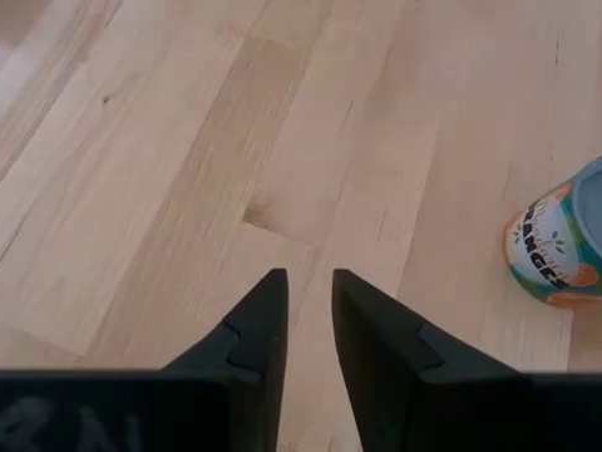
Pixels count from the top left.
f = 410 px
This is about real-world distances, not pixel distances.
Operator: Report the point-to-point distance between the spot at (470, 191) and the spot at (330, 188).
Robot: Roughly 8.5 centimeters.
Operator: Which is the more distant of the spot at (593, 118) and the spot at (177, 283)?
Robot: The spot at (593, 118).
Operator: What's the z-distance of the spot at (547, 212) from the camera?
Robot: Roughly 20.8 centimeters.
Operator: Is the spot at (122, 30) or is the spot at (55, 222) the farther one from the camera?
Robot: The spot at (122, 30).
Operator: camera to the spot at (470, 191) distance pls
Robot: Roughly 25.2 centimeters.
